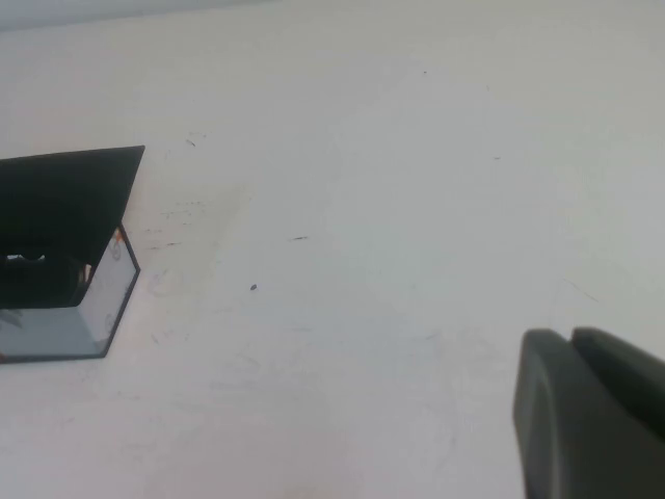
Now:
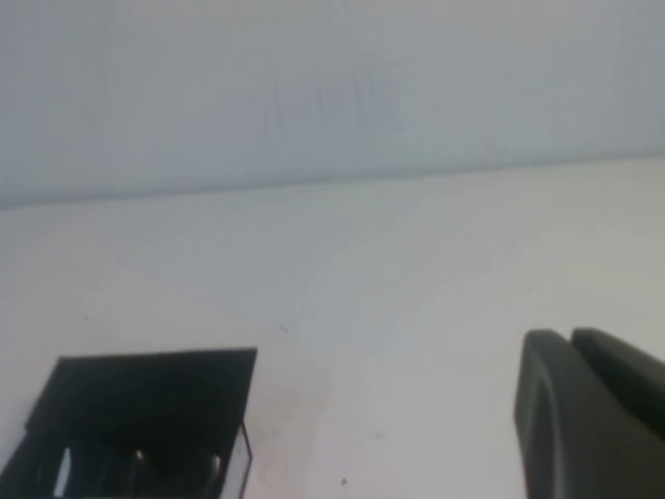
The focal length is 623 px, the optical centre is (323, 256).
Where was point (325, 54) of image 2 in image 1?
out of view
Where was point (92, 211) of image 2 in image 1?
out of view
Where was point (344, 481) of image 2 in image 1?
[253, 287]
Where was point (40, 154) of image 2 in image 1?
out of view
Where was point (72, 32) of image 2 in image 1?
out of view
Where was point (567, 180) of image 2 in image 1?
out of view
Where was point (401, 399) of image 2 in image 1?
[327, 204]
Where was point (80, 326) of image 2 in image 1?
out of view
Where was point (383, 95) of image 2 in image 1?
out of view
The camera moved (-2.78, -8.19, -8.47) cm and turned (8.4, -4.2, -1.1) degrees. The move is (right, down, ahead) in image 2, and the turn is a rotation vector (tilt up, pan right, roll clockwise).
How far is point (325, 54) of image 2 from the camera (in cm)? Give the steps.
In image 1: out of view, so can't triangulate
Estimated depth ~ 64.5 cm
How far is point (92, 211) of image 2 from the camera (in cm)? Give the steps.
In image 1: out of view, so can't triangulate
Estimated depth ~ 77.5 cm
